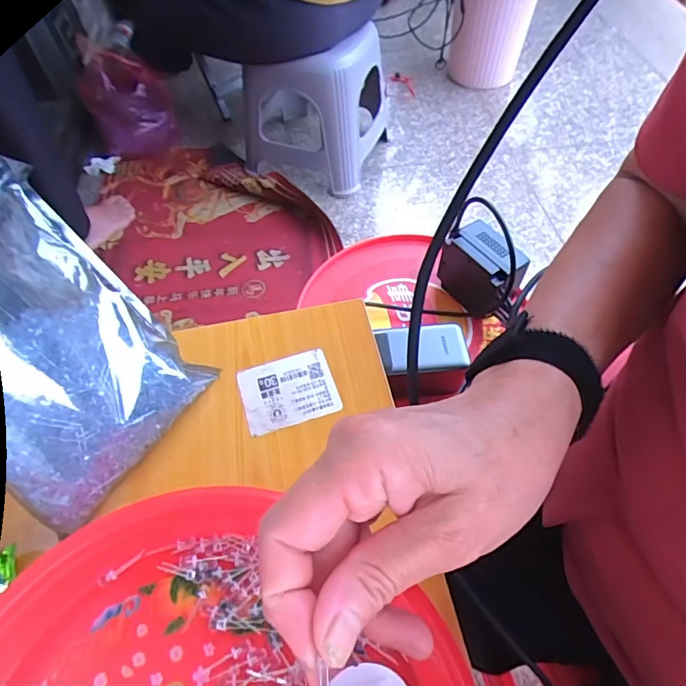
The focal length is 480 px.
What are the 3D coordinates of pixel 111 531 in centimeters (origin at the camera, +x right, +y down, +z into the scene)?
(-11.6, 9.5, 23.9)

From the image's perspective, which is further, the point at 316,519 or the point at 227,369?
the point at 227,369

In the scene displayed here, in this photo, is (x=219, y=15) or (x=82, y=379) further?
(x=219, y=15)

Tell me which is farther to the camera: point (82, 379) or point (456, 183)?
point (456, 183)

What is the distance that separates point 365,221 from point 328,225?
8.9 centimetres

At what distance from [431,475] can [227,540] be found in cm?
14.6

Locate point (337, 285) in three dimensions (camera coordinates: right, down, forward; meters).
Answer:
(-0.006, -0.069, 0.575)

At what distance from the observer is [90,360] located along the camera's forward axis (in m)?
0.254

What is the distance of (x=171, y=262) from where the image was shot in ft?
3.505

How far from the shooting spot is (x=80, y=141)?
3.904 ft

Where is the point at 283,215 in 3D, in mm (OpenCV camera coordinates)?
(-143, -304, 1142)

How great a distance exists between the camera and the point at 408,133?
135.1 centimetres

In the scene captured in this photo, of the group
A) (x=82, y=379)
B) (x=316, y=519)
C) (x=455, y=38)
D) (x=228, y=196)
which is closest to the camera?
(x=316, y=519)

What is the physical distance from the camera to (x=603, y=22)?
1.554 m

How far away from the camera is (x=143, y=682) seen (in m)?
0.223

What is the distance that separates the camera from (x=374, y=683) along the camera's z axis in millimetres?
163

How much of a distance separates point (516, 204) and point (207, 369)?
1.059 meters

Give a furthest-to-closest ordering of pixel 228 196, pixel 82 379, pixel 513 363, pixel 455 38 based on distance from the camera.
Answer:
pixel 455 38
pixel 228 196
pixel 82 379
pixel 513 363

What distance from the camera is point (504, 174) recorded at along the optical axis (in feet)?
4.009

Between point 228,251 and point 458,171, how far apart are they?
0.614 m

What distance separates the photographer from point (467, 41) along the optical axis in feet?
4.533

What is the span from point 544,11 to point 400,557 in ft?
6.702

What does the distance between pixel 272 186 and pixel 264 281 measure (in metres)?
0.252
